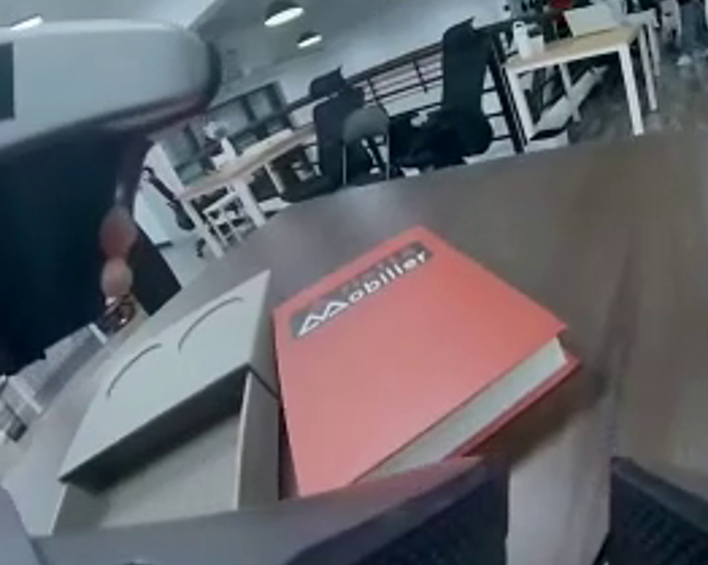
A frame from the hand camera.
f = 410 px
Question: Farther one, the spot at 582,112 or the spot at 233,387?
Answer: spot at 582,112

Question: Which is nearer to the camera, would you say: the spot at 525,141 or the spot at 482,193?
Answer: spot at 482,193

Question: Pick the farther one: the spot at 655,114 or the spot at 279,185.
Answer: spot at 279,185

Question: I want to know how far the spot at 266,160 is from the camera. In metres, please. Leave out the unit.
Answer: 3.01

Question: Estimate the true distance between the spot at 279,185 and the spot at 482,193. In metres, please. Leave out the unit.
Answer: 3.83

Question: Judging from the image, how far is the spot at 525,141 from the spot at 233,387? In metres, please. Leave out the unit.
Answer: 2.64

